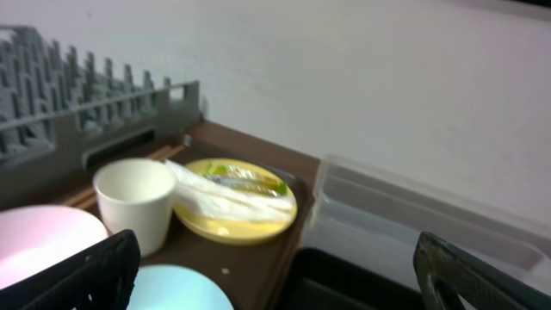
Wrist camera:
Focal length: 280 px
Input: Tell me the up/down offset of the light blue bowl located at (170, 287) relative to the end effector's line of sight in the wrist image. Report lengths in m. Format: JSON Use signs: + is down.
Output: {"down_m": 0.136}
Input: What distance lies between the cup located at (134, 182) and the tips of the gripper, in m? Format: JSON
Output: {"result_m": 0.260}
Input: What's the lateral misalignment of the light blue bowl relative to the jaws, in m? Format: JSON Count right as positive.
Output: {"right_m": -0.090}
Input: Along the approach axis only, how far from the fingertips to the light blue bowl, in m? Format: JSON
Output: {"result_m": 0.100}
